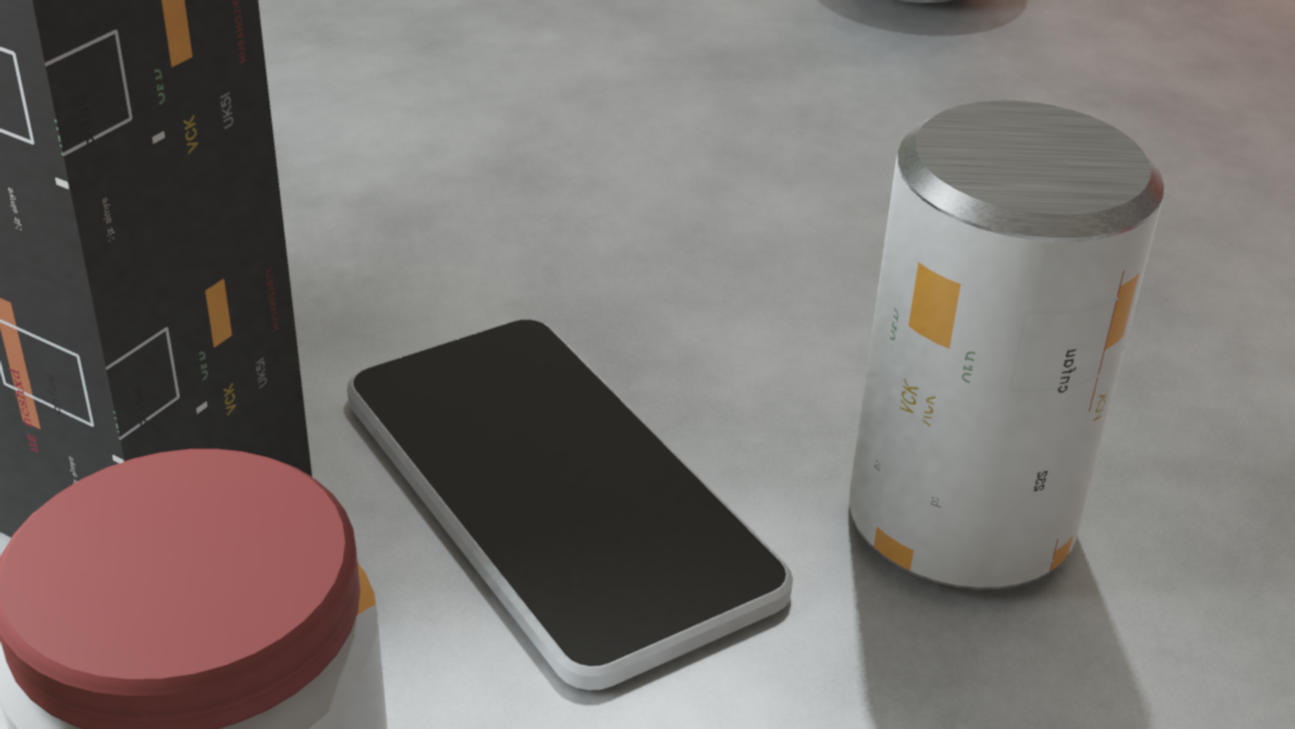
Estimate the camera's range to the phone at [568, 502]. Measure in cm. ~46.9 cm
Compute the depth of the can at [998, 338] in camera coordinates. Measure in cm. ~40.3 cm
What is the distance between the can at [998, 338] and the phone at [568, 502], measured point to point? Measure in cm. ~13.5 cm
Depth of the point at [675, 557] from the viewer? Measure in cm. ~45.2 cm
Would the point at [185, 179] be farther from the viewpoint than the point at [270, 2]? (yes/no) no
